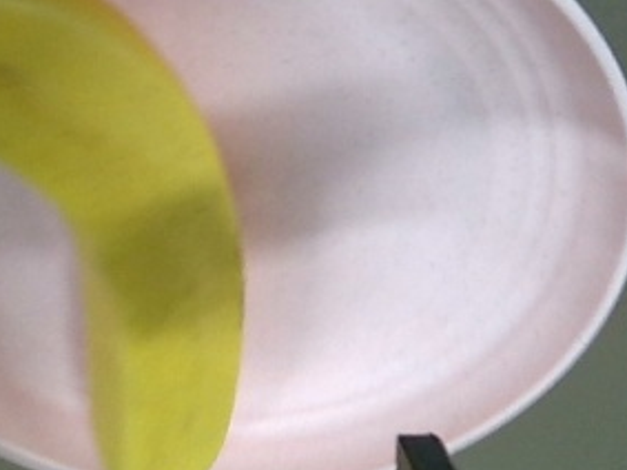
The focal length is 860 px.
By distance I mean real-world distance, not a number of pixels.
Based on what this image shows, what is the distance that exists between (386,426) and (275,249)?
0.070 metres

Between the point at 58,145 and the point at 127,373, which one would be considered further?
the point at 127,373

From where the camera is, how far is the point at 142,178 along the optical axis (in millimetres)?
172

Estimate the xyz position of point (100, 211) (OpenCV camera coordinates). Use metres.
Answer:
(-0.044, -0.005, 0.173)

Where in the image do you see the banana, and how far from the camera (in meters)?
(169,351), 0.204 meters

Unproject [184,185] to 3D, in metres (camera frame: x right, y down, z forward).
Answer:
(-0.027, -0.011, 0.178)

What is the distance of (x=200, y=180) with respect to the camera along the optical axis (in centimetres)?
18.1

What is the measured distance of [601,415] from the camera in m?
0.302

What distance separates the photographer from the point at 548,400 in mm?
295

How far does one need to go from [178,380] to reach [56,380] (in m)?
0.062

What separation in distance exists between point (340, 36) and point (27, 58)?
75 mm

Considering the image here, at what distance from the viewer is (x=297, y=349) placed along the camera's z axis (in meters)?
0.259

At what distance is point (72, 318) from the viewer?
0.799ft

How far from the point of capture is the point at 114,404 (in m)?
0.222

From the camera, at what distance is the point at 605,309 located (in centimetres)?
22.5

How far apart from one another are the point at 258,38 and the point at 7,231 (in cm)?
8.7

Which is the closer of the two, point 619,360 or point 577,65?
point 577,65

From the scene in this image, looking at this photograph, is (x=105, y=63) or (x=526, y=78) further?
(x=526, y=78)
